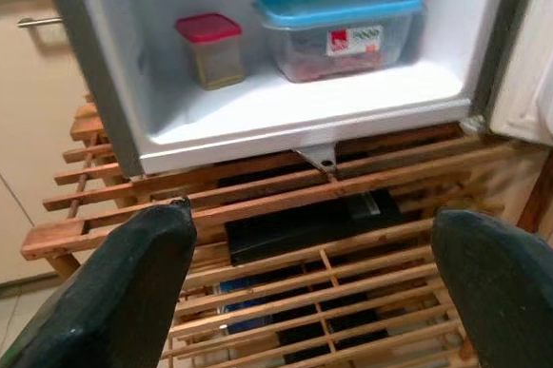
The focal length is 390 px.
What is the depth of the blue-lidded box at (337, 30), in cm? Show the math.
Real size: about 17.1 cm
Edges: (269, 40), (411, 20)
Apparent size = sqrt((411 - 269)^2 + (40 - 20)^2) = 143 px
Depth = focal length * real size / apparent size = 390 * 17.1 / 143 = 46.6 cm
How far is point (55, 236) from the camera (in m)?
0.37
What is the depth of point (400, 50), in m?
0.49
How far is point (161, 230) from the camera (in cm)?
7.7
